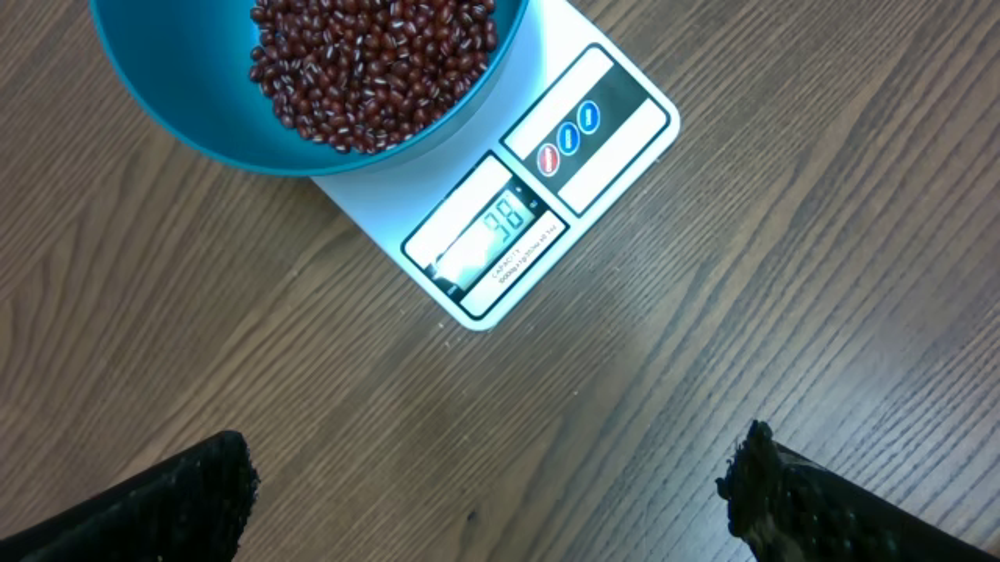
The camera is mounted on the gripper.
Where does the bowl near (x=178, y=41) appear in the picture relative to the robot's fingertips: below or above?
Above.
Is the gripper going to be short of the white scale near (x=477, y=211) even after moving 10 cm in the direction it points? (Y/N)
Y.
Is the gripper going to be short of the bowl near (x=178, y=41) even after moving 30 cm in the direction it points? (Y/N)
N.
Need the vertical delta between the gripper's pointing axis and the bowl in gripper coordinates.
7.0 cm up.
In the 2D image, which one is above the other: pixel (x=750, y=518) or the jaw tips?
The jaw tips.
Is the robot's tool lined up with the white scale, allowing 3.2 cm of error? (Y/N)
Y.
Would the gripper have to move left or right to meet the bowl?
Left.
